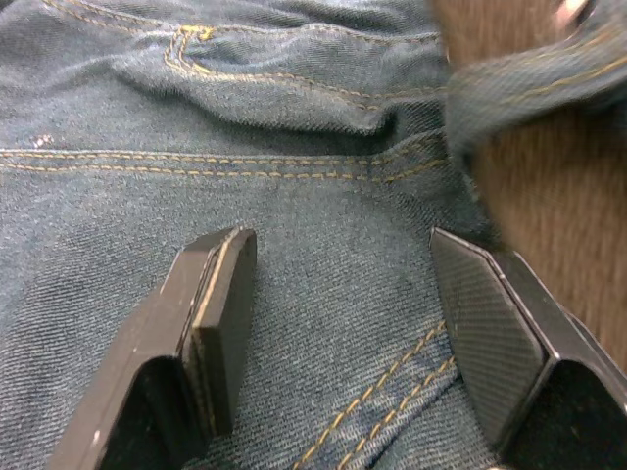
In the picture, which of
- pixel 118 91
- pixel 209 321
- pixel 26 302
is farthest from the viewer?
pixel 118 91

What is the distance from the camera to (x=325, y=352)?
0.308 ft

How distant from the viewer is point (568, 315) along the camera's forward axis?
6.8 cm

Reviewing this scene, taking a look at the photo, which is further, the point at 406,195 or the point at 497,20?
the point at 406,195

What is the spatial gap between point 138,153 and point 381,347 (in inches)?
4.25

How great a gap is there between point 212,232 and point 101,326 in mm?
38

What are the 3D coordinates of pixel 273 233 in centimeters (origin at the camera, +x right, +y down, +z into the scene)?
(-1.2, -0.1, 11.7)

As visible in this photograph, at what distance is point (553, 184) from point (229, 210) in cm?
8.7

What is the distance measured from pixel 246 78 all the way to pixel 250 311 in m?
0.09

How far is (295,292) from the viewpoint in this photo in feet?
0.34

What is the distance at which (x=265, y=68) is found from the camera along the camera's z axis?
0.14m

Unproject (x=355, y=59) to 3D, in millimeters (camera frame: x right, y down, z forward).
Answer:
(16, -67, 146)

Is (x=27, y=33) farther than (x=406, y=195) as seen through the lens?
Yes

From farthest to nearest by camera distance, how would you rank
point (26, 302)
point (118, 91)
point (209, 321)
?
point (118, 91)
point (26, 302)
point (209, 321)

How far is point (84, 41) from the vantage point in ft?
0.58

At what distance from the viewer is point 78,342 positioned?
0.10 m

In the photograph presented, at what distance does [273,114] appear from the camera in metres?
0.13

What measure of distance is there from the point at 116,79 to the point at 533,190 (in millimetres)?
164

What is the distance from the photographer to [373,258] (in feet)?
0.35

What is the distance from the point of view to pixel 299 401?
0.287 ft

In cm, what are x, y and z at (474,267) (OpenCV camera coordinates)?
(3.7, 0.7, 8.8)

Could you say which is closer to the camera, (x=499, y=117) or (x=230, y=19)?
(x=499, y=117)
